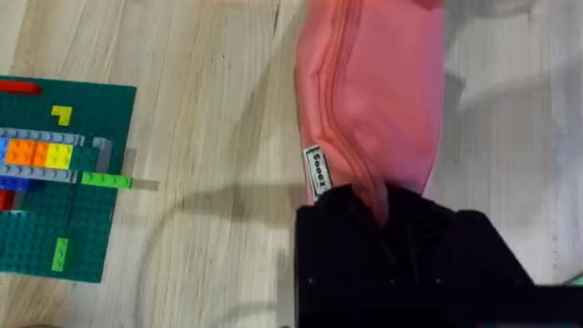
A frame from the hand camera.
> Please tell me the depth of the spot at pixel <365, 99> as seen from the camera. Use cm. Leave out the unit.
19.0
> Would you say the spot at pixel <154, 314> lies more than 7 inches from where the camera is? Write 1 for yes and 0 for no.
1
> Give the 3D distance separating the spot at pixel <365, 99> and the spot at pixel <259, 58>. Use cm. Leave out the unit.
12.7
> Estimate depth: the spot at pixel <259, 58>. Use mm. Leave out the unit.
282
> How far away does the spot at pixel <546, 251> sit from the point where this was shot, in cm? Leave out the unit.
24.7
